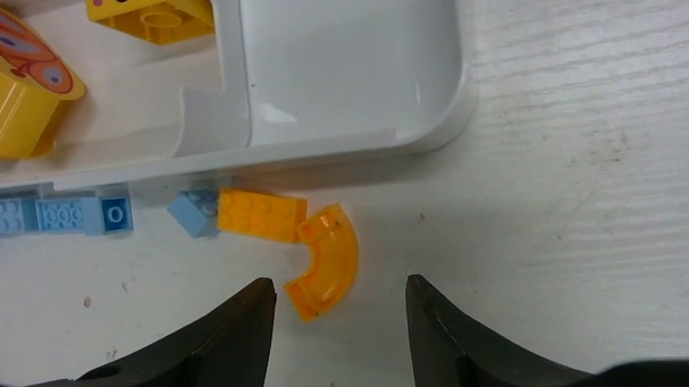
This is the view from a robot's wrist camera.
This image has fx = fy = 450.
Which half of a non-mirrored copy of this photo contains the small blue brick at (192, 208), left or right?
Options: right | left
left
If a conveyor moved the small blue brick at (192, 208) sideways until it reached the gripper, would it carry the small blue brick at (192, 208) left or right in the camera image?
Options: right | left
right
